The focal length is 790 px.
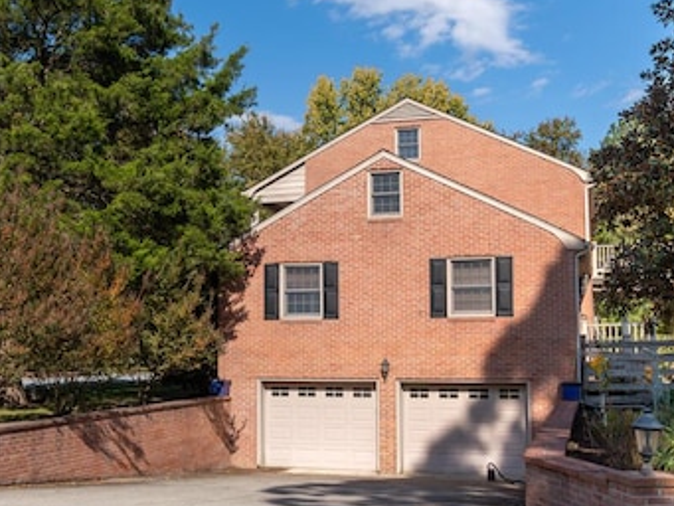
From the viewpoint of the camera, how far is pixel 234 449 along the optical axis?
1784 centimetres

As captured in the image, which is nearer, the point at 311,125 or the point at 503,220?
the point at 503,220

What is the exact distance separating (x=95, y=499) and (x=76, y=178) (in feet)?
26.8

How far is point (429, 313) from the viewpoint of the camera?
16972 millimetres

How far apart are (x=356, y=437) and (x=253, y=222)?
18.5 feet

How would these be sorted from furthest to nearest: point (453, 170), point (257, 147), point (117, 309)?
point (257, 147) > point (453, 170) > point (117, 309)

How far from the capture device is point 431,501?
10.8 m

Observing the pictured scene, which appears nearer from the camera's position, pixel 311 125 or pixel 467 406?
pixel 467 406

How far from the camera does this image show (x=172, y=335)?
15605mm

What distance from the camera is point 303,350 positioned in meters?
17.6

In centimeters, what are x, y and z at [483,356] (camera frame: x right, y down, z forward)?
(305, 218, 1658)

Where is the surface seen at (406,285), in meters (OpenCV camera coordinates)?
(1.48, 0.72, 17.12)

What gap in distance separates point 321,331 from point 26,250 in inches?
300

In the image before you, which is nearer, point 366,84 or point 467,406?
point 467,406

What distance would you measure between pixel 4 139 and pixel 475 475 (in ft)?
38.3

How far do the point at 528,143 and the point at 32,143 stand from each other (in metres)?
38.1

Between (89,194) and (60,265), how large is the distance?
16.5ft

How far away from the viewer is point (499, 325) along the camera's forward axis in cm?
1657

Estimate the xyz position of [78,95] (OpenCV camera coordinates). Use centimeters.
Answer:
(-535, -323, 1641)

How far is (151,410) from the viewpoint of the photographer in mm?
14953

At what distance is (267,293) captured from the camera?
1789 cm

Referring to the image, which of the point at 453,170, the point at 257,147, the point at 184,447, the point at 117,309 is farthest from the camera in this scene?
the point at 257,147

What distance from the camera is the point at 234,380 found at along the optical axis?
18.0 meters
